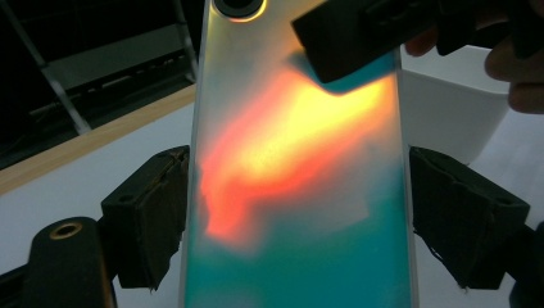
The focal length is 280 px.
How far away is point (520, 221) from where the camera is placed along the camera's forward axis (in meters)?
0.063

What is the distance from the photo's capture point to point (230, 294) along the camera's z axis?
7.7 cm

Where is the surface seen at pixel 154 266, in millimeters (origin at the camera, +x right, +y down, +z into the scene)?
(-29, 28, 68)

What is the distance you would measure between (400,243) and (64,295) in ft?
0.262

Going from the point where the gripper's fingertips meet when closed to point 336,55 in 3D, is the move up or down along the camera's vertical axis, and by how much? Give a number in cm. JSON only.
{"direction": "up", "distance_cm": 4.0}

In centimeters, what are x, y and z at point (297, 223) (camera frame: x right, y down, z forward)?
(0.7, 2.0, 8.2)

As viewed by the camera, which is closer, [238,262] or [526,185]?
[238,262]

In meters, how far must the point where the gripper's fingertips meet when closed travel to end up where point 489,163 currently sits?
0.300

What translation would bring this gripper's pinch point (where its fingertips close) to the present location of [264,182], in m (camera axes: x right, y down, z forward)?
(-0.012, 0.001, -0.029)

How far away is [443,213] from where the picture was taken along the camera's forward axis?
0.075 metres

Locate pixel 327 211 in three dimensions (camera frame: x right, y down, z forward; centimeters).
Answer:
(1.7, 1.7, 8.3)

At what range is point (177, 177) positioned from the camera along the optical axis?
0.259 feet

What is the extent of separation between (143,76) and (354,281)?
2328mm

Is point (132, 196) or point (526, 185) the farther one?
point (526, 185)

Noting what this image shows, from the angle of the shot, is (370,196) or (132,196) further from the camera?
(370,196)

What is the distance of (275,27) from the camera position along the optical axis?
3.67 inches

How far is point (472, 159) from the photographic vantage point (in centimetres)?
30.1

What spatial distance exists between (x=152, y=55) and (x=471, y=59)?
1.732m

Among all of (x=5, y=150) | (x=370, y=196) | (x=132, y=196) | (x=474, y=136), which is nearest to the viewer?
(x=132, y=196)

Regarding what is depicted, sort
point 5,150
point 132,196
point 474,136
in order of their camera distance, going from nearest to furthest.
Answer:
point 132,196 → point 474,136 → point 5,150

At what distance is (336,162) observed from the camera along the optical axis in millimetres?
85

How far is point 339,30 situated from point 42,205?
369mm

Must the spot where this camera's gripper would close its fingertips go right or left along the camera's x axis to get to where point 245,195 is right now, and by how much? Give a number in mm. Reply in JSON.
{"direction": "left", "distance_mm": 17}

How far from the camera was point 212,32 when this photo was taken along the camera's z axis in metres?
0.094

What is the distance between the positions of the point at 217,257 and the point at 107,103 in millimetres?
2073

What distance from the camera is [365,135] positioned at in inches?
3.37

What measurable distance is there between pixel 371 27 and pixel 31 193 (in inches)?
16.01
